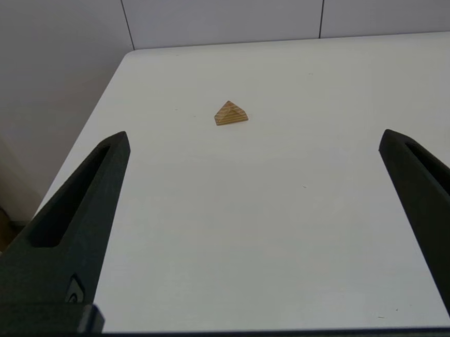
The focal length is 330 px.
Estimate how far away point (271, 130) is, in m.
0.48
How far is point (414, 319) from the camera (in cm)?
27.7
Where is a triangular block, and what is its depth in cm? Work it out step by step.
Position in the image: (231, 113)
Edges: (216, 114), (242, 110)
Apparent size = √((242 − 216)² + (114 − 110)²) = 26 px
True size ≈ 4.0 cm
Distance from the camera = focal length × true size ÷ apparent size = 330 × 4.0 ÷ 26 = 50.8 cm
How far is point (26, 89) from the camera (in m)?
0.79
